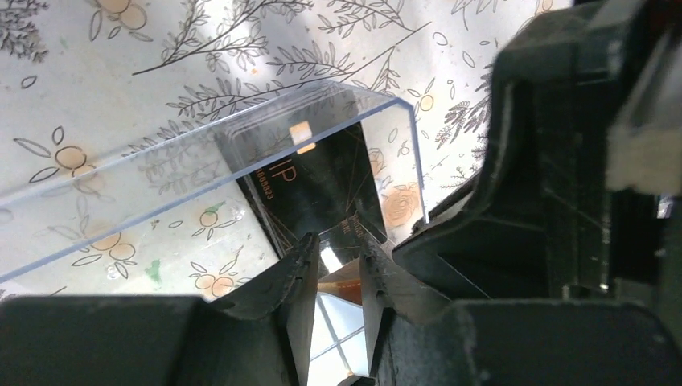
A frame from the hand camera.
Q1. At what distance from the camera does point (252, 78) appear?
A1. ~15.0 centimeters.

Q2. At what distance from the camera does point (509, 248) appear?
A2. ~9.8 centimeters.

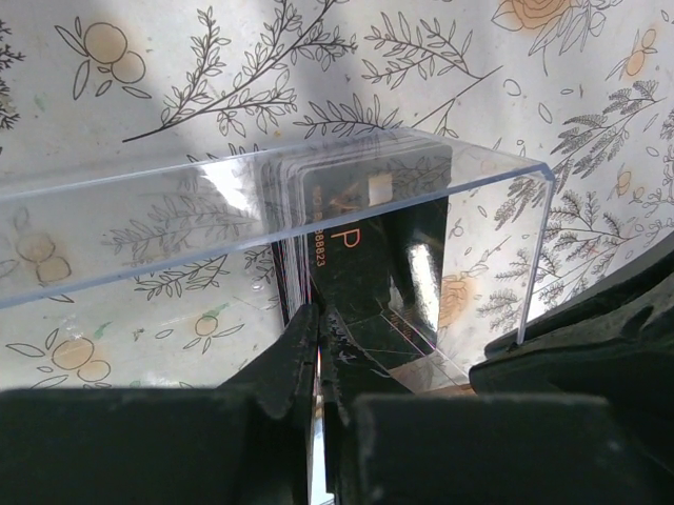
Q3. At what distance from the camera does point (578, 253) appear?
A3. ~25.2 centimeters.

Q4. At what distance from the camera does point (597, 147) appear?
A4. ~22.2 centimeters.

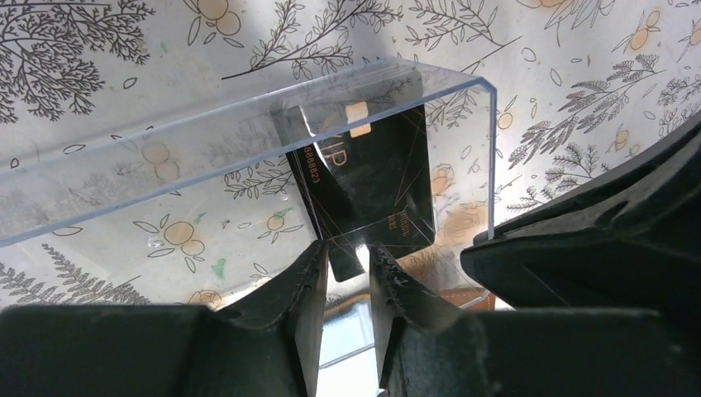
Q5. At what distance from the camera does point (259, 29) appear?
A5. ~13.2 centimeters.

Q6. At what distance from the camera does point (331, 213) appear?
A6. ~15.1 centimeters.

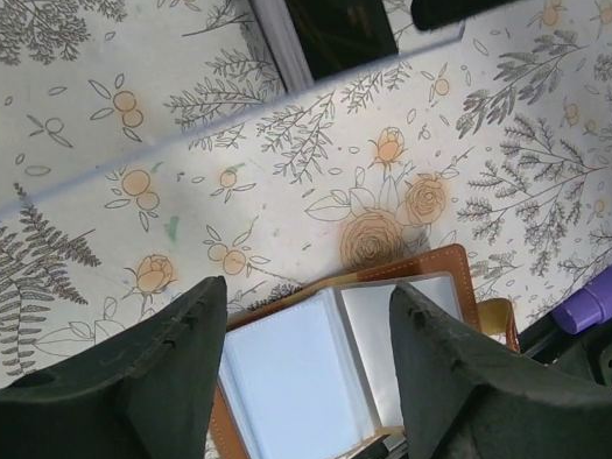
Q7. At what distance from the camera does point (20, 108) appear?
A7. ~21.2 centimeters.

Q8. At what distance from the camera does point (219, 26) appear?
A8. ~23.6 centimeters.

